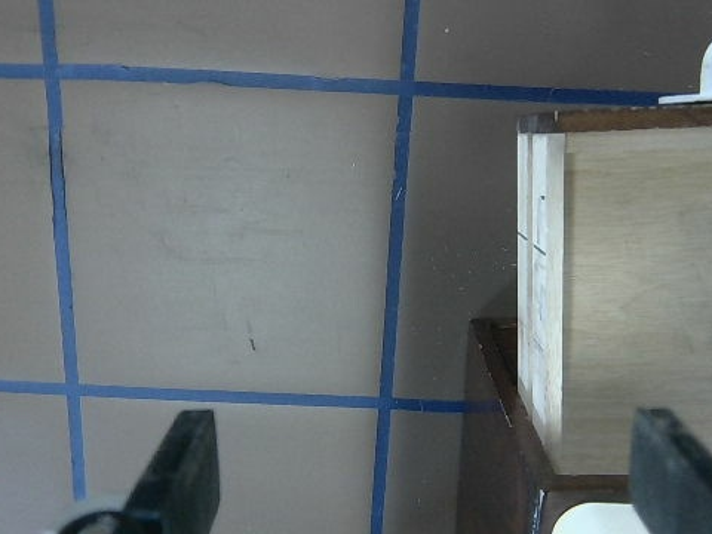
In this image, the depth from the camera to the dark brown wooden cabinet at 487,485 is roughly 42.5 centimeters.
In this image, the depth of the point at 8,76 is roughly 46.8 centimeters.
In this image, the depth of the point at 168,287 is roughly 51.0 centimeters.
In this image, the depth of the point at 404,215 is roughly 49.1 centimeters.
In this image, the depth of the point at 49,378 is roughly 53.3 centimeters.
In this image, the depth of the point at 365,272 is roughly 50.3 centimeters.
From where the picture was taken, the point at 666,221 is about 36.7 centimeters away.
